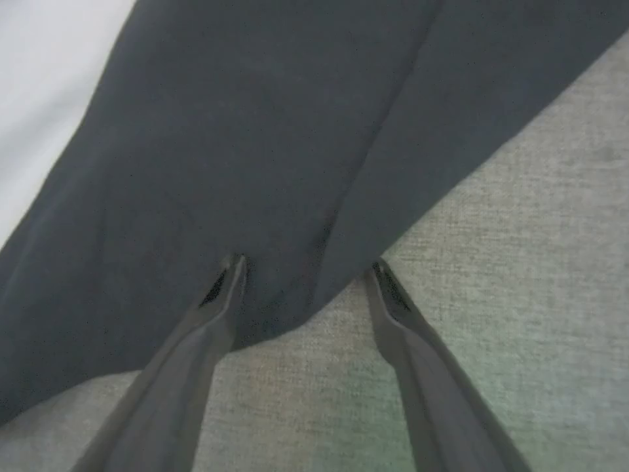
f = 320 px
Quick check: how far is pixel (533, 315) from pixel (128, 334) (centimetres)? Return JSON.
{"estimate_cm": 13.0}
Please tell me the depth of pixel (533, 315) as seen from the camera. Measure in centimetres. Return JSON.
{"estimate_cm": 9.5}
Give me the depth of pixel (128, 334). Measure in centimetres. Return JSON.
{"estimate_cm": 11.1}
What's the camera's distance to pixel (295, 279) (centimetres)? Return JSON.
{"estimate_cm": 10.6}
